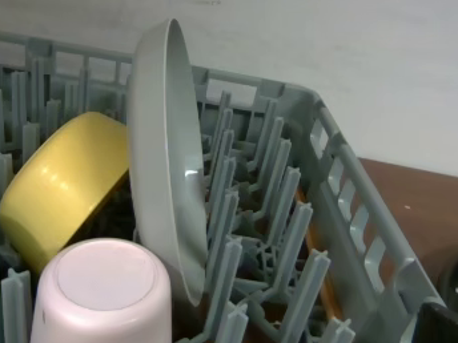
From where this photo was taken, how far away is the white plate (cm)?
Answer:
I'd say 20.3 cm.
From where this photo was taken, how far away is the yellow bowl (cm)?
Answer:
I'd say 25.2 cm.
In three-dimensional space, how far apart are the white plate at pixel (163, 122) and the yellow bowl at pixel (68, 177) (cm)?
Answer:
The distance is about 8.1 cm.
2.5 cm of clearance, enough for the yellow bowl?
Answer:
No.
